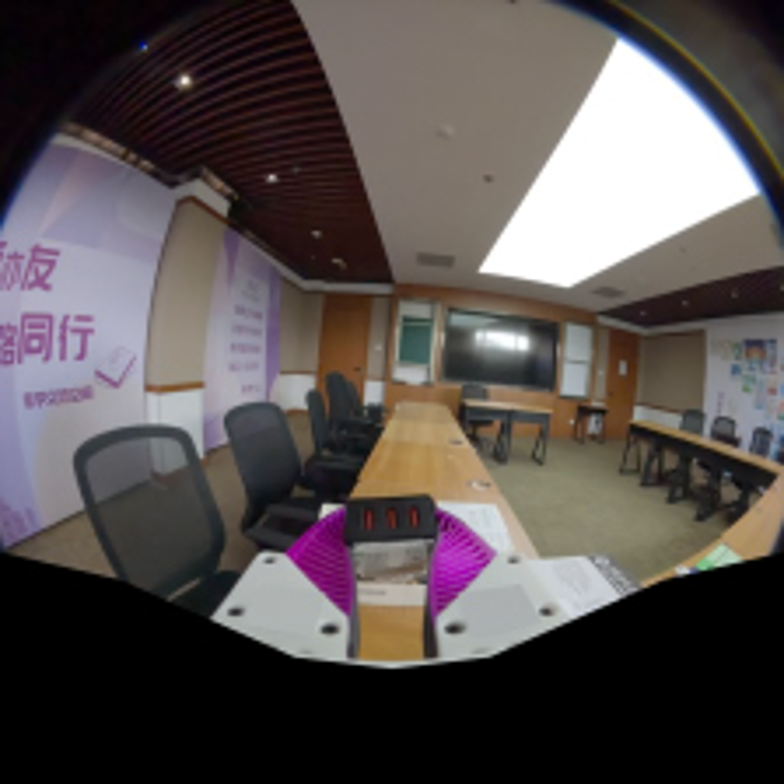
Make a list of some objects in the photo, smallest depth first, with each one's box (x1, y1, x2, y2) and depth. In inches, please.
- white paper sheet: [525, 556, 620, 616]; 16.6 in
- white paper sheet: [438, 500, 514, 553]; 29.5 in
- black mesh office chair: [224, 402, 354, 553]; 48.4 in
- black mesh office chair: [304, 388, 371, 469]; 83.4 in
- black mesh office chair: [326, 371, 382, 452]; 89.5 in
- black mesh office chair: [343, 378, 385, 427]; 111.3 in
- purple banner: [203, 231, 280, 452]; 136.6 in
- black-legged wooden desk: [462, 399, 553, 466]; 145.5 in
- black mesh office chair: [458, 385, 494, 448]; 168.0 in
- black-legged wooden desk: [574, 402, 609, 444]; 205.1 in
- brown wooden door: [606, 329, 640, 438]; 214.6 in
- large black display screen: [441, 308, 560, 392]; 215.7 in
- green chalkboard: [399, 315, 434, 368]; 219.8 in
- brown wooden door: [318, 294, 371, 399]; 226.8 in

